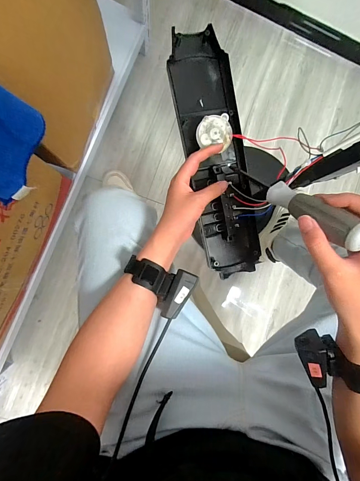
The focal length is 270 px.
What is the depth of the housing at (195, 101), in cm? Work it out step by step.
Edges: (192, 33), (232, 274)
Physical span ≈ 37.5 cm
Span in the image = √((232 − 192)² + (274 − 33)²) = 244 px
Distance from the camera = focal length × physical span ÷ span in the image = 270 × 37.5 ÷ 244 = 41.5 cm
